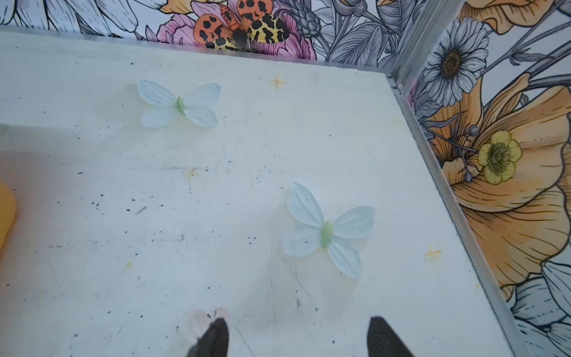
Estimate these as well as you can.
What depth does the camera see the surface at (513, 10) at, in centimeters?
31.6 centimeters
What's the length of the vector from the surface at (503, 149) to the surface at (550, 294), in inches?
6.6 inches
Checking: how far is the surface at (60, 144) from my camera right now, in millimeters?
280 millimeters
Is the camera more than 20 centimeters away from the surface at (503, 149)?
Yes
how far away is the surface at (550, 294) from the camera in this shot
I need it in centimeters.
26.4 centimeters
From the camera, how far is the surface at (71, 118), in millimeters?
299 millimeters
